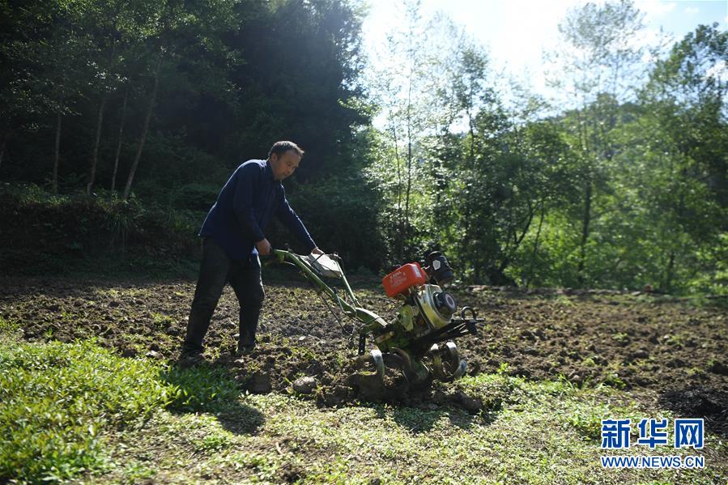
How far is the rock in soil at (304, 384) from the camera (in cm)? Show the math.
Opposite edges: (292, 384), (316, 384)
Physical size ≈ 19.0 cm
Size in the image = 316 − 292 = 24 px
Focal length ≈ 560 px
Depth = focal length × physical size / size in the image = 560 × 19.0 / 24 = 443.3 cm
